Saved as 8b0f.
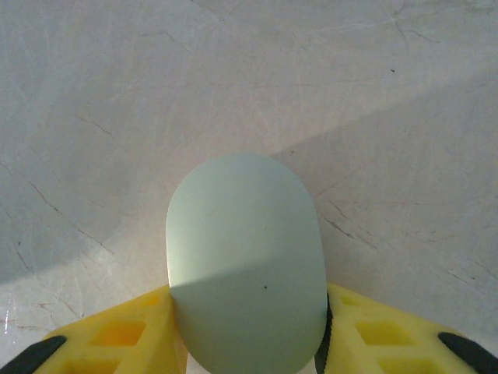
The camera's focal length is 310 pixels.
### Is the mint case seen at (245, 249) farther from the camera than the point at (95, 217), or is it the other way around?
the point at (95, 217)

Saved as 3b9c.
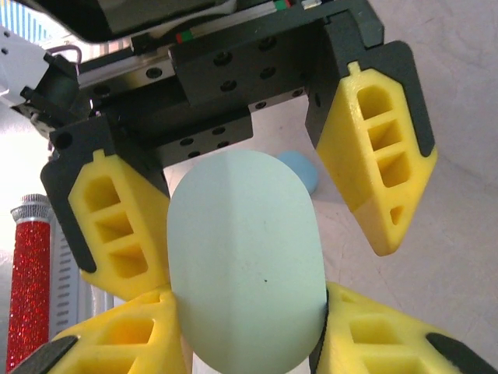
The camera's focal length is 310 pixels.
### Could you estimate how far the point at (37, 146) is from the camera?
50.8cm

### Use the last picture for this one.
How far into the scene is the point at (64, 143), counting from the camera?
9.8cm

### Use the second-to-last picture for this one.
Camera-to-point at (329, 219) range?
9.8cm

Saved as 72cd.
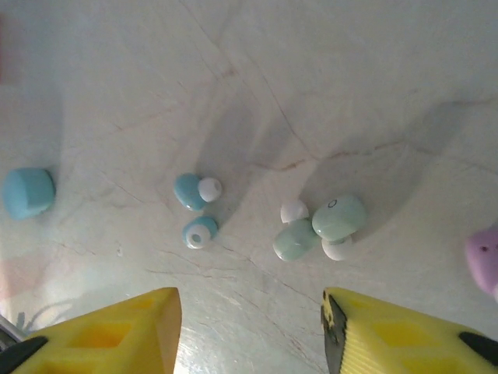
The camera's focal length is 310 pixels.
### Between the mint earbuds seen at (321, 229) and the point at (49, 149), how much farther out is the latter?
14.1cm

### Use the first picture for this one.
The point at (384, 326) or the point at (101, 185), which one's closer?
the point at (384, 326)

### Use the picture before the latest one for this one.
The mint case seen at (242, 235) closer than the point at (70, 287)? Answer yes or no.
yes

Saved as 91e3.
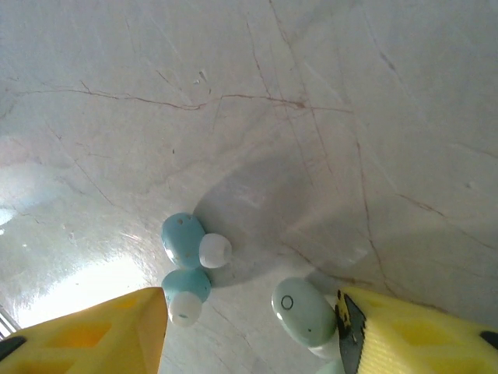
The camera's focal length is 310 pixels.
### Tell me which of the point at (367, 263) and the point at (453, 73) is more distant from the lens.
the point at (367, 263)

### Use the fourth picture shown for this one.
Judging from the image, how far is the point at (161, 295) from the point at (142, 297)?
0.8cm

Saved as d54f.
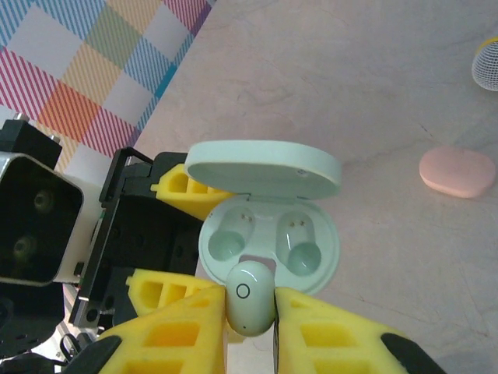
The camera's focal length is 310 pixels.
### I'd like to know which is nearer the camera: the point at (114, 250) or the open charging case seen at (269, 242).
the open charging case seen at (269, 242)

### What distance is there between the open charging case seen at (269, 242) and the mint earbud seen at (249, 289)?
3.7cm

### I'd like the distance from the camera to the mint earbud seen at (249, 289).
8.5cm

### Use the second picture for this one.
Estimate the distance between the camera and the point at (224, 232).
7.9cm

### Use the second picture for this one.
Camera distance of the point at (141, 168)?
11.6cm

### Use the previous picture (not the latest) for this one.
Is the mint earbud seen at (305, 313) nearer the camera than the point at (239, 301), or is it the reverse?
the mint earbud seen at (305, 313)

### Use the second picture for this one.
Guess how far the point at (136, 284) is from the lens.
9.7cm

